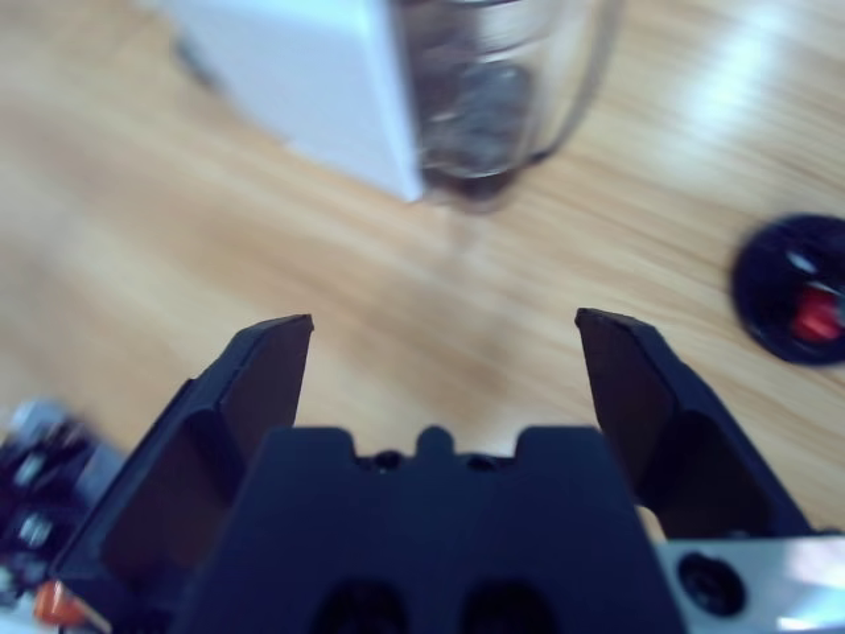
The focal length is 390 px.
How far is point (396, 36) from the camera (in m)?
0.170
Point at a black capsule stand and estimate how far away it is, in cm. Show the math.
Pixel: (792, 283)
Edge pixels: (788, 217), (788, 361)
Apparent span = 361 - 217 = 144 px
Real span ≈ 10.1 cm
Depth = focal length * real span / apparent span = 390 * 10.1 / 144 = 27.4 cm
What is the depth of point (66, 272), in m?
0.326
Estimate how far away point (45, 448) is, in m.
0.267
